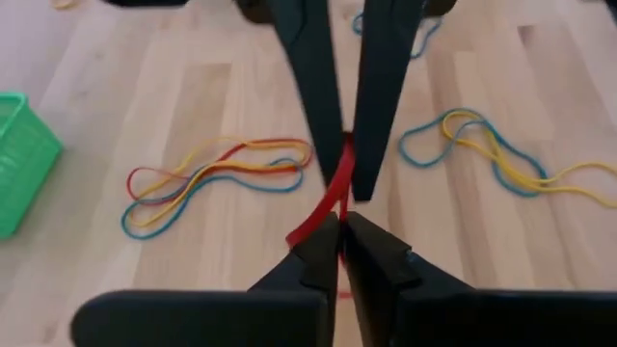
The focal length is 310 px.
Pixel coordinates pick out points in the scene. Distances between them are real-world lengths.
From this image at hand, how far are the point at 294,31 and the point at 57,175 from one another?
293 mm

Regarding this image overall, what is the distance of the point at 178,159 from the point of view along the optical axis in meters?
0.267

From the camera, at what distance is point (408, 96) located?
0.911 feet

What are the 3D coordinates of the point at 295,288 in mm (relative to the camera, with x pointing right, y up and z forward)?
(-3, -21, 58)

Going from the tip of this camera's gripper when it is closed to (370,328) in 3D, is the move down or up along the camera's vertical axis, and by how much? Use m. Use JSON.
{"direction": "down", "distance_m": 0.018}

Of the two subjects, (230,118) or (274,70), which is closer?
(230,118)

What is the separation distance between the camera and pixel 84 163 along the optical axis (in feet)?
0.893

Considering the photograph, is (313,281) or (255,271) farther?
(255,271)

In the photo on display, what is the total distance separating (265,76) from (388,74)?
246 millimetres

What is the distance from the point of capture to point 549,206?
227 millimetres

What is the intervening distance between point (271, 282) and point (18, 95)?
0.932ft

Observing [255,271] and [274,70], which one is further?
[274,70]

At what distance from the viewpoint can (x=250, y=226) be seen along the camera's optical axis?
23.7 centimetres

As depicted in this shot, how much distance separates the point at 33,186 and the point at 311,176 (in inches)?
9.09

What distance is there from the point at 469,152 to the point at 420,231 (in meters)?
0.080

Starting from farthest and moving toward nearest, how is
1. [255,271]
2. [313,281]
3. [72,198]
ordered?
[72,198], [255,271], [313,281]

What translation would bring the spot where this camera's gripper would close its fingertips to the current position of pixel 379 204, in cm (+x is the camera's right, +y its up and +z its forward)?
(4.2, -0.2, 12.8)

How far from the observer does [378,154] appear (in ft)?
0.252

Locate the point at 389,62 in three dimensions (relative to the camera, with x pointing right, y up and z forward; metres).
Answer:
(0.018, 0.027, 0.072)

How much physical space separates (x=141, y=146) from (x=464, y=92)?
0.953 feet

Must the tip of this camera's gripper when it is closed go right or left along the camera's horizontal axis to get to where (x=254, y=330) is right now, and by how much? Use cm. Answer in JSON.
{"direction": "left", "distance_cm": 1.7}

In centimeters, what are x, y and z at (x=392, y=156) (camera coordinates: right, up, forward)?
(6.6, 1.7, 25.4)

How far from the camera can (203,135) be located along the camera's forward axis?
10.86 inches

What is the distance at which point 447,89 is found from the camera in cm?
27.8

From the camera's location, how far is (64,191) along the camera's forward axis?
262 mm

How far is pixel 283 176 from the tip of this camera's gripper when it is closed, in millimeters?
148

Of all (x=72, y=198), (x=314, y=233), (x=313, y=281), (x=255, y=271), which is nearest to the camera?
(x=313, y=281)
